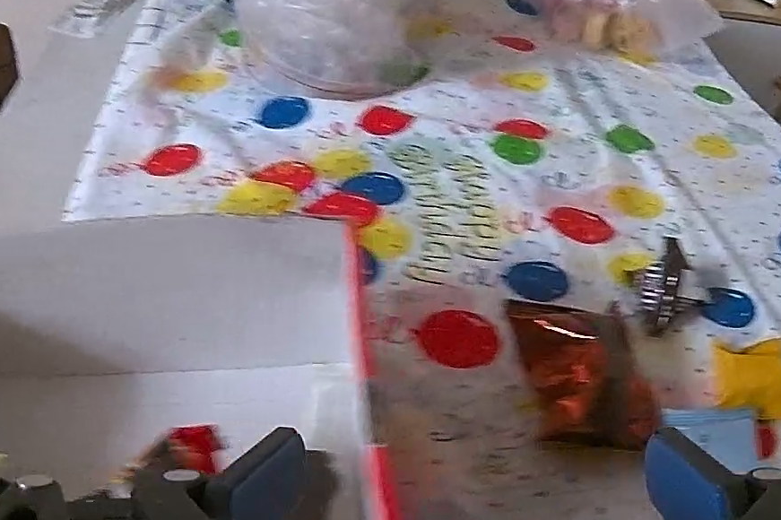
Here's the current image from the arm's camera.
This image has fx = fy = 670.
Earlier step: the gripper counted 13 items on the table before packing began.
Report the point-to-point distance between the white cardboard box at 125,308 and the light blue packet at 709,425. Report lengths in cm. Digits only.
32.3
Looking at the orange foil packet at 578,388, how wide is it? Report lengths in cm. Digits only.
6.0
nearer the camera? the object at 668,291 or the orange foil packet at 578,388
orange foil packet
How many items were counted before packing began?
13 items were counted before packing began.
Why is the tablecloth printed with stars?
The tablecloth is actually printed with colourful balloons, not stars.
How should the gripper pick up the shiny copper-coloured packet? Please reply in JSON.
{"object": "shiny copper-coloured packet", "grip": "pinch gently by an edge", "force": "light", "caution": "avoid crushing the contents or tearing the wrapper"}
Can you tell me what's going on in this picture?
A gripper with blue-padded fingers is over a table with a balloon-patterned birthday cloth, with an open white box on the left and several small packets on the right.
